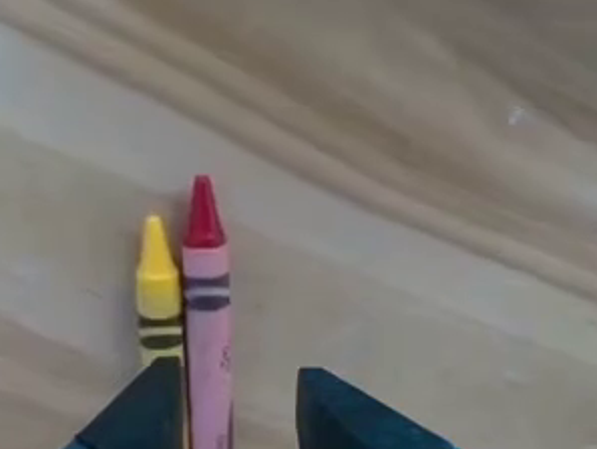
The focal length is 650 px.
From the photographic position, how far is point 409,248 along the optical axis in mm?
130

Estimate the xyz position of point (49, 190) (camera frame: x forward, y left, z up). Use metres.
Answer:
(0.115, 0.046, 0.006)

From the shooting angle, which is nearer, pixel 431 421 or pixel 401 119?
pixel 401 119

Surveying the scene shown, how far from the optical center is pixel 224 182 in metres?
0.120

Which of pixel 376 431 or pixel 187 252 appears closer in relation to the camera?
pixel 376 431

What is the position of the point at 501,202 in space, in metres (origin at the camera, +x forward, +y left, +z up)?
(0.130, -0.037, 0.004)

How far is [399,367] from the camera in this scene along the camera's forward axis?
137 mm

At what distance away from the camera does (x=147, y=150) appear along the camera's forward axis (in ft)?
0.381

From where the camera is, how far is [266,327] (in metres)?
0.130

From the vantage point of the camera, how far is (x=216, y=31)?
0.370 ft

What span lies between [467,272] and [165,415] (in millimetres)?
74

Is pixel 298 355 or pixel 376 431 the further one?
pixel 298 355

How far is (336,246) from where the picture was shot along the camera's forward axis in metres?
0.127

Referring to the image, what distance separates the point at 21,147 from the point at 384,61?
0.066m

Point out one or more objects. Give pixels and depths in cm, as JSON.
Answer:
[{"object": "reddish-pink crayon", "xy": [206, 319], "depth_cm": 12.0}, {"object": "yellow crayon", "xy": [159, 309], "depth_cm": 11.8}]

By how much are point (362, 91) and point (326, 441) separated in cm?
6.1

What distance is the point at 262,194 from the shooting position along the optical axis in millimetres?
122

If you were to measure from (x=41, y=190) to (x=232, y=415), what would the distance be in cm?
5.9
